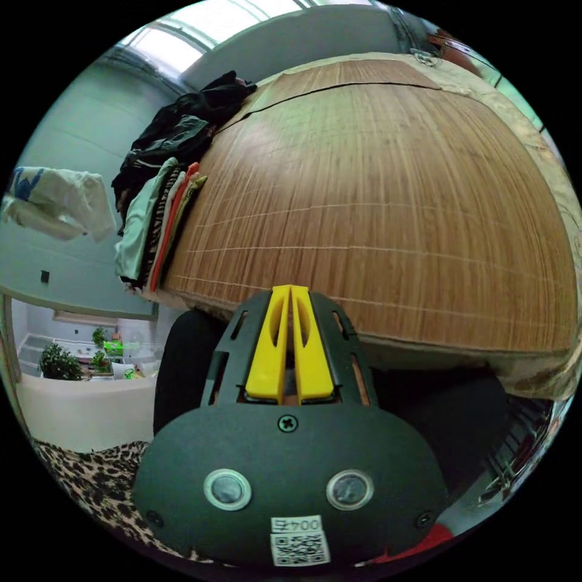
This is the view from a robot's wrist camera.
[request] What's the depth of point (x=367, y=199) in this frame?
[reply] 8.3 in
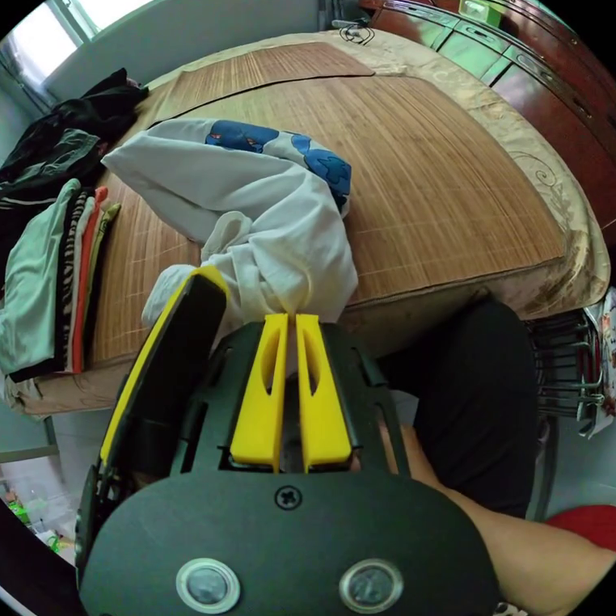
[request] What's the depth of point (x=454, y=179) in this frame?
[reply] 14.4 in
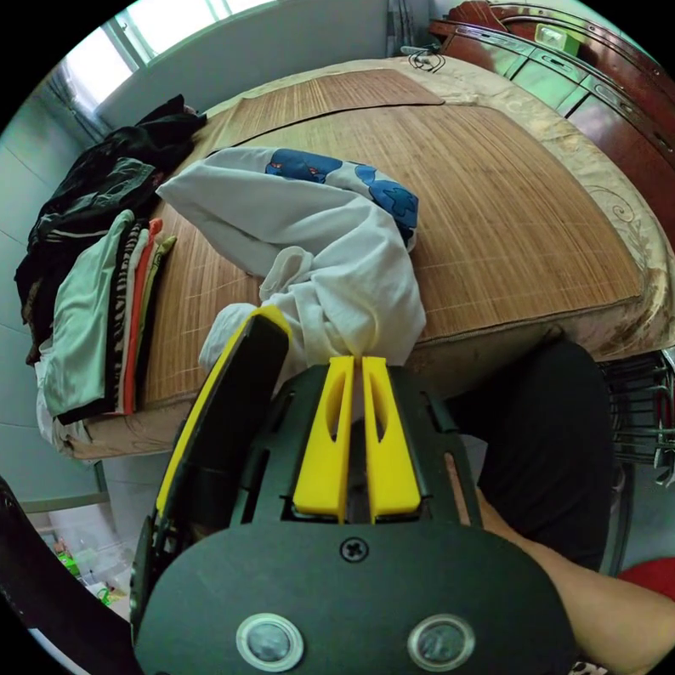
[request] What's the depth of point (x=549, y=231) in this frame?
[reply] 12.2 in
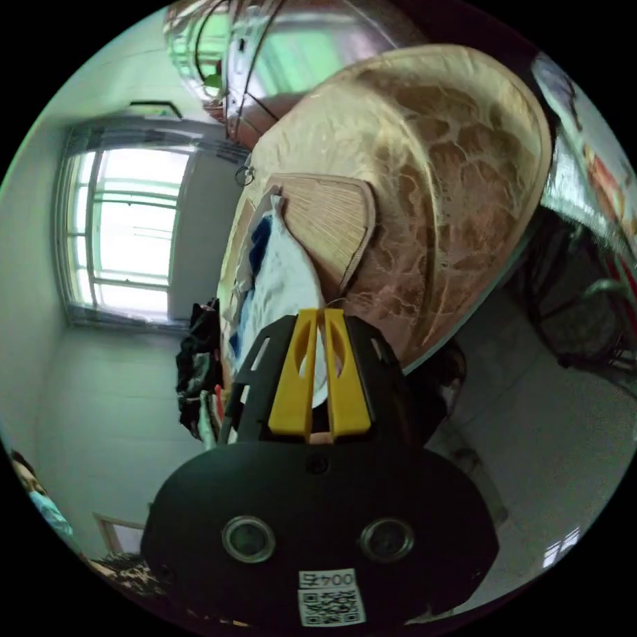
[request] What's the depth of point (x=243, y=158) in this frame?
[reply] 60.0 in
